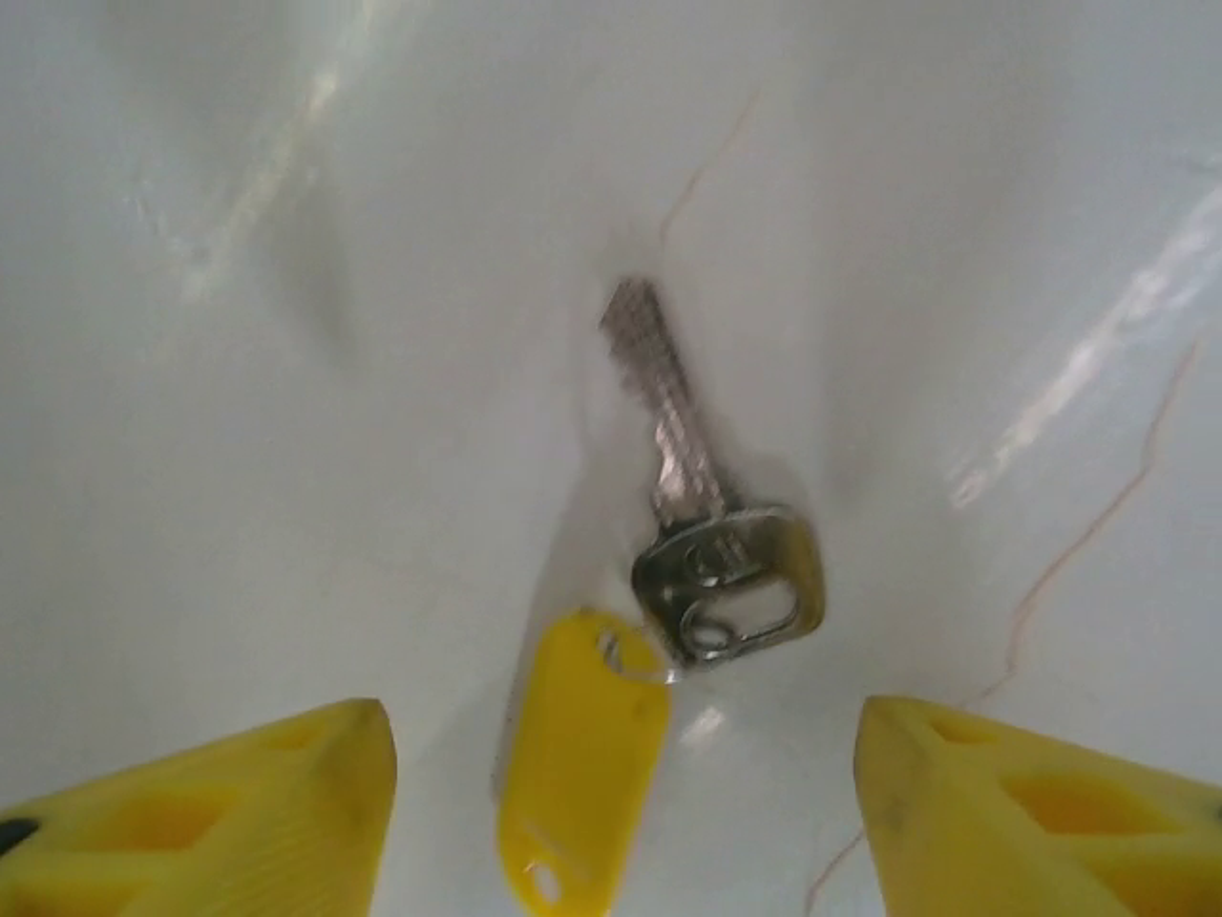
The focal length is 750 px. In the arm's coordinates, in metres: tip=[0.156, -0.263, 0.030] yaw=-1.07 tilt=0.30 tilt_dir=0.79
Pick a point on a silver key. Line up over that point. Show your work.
Silver key: pixel (728, 545)
Spot straight below the gripper: (630, 705)
Offset right in the picture: about 0.013 m
Offset up in the picture: about 0.022 m
Picture right, in the arm's axes = (cos(yaw), sin(yaw)) = (cos(-1.07), sin(-1.07)) = (0.480, -0.877)
Picture up, in the arm's axes = (-sin(yaw), cos(yaw)) = (0.877, 0.480)
Move = offset right * picture right + offset up * picture up = 0.013 * (0.480, -0.877) + 0.022 * (0.877, 0.480) = (0.026, -0.001) m
Target = tip + move = (0.156, -0.263) + (0.026, -0.001) = (0.182, -0.264) m
Length of the move = sqrt(0.026^2 + (-0.001)^2) = 0.026 m
Already lined up (within 0.02 m)? 0.026 >= 0.02, so no
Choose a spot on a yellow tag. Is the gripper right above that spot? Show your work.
Yellow tag: pixel (592, 730)
Spot straight below the gripper: (630, 705)
Offset right in the picture: about -0.006 m
Offset up in the picture: about -0.004 m
Picture right, in the arm's axes = (cos(yaw), sin(yaw)) = (cos(-1.07), sin(-1.07)) = (0.480, -0.877)
Picture up, in the arm's axes = (-sin(yaw), cos(yaw)) = (0.877, 0.480)
Move = offset right * picture right + offset up * picture up = -0.006 * (0.480, -0.877) + (-0.004) * (0.877, 0.480) = (-0.006, 0.003) m
Target = tip + move = (0.156, -0.263) + (-0.006, 0.003) = (0.150, -0.260) m
Length of the move = sqrt((-0.006)^2 + 0.003^2) = 0.007 m
Lined up (within 0.02 m)? 0.007 < 0.02, so yes
